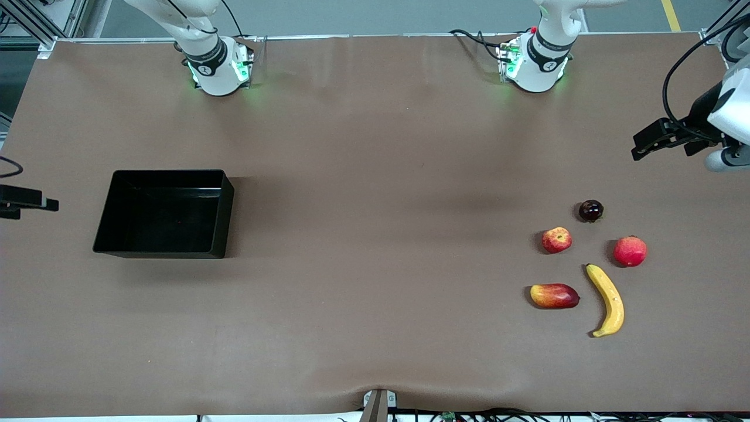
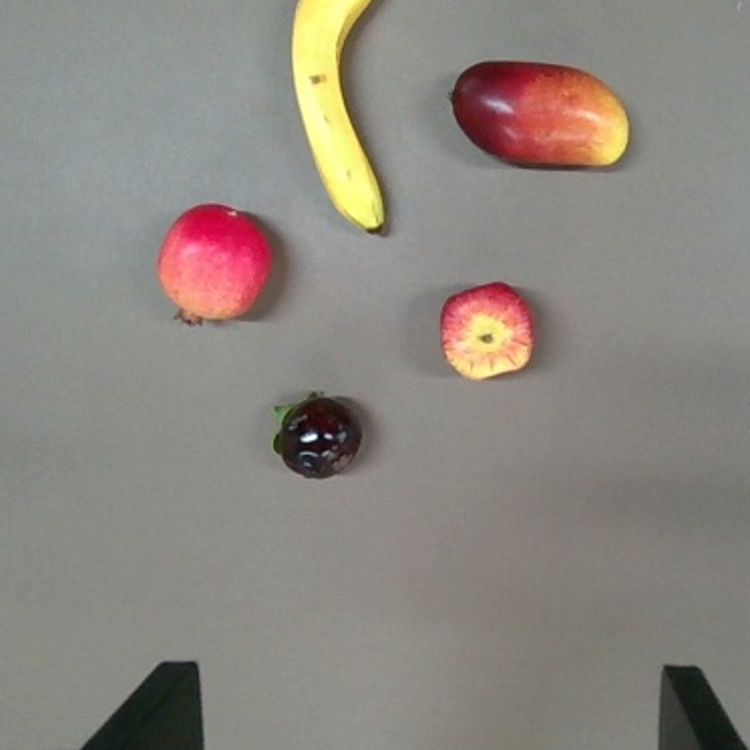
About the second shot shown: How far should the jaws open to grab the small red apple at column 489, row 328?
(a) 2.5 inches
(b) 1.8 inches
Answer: (a)
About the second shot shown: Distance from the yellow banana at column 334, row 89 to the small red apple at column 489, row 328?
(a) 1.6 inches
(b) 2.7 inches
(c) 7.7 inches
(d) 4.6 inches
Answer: (c)
